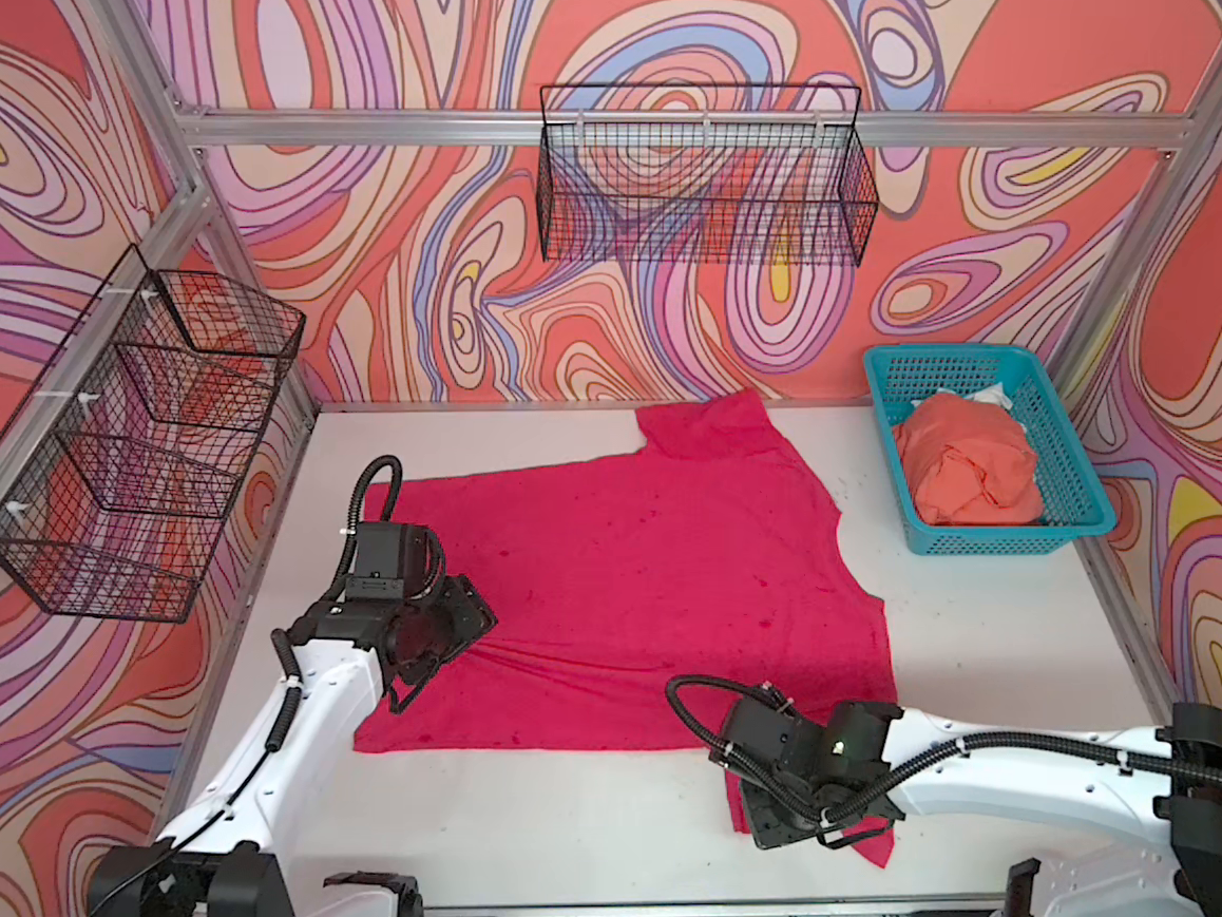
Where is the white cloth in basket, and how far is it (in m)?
(999, 401), 1.201 m
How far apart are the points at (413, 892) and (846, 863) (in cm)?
43.3
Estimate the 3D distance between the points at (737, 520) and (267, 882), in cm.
78.6
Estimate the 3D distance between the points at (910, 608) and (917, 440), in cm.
26.6
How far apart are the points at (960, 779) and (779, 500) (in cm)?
61.5
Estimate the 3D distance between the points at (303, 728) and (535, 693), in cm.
44.8
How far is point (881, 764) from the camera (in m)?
0.559
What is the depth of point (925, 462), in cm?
110.7
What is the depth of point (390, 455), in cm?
72.6
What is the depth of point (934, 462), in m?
1.086
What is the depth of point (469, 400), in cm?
127.2
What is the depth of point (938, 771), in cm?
53.0
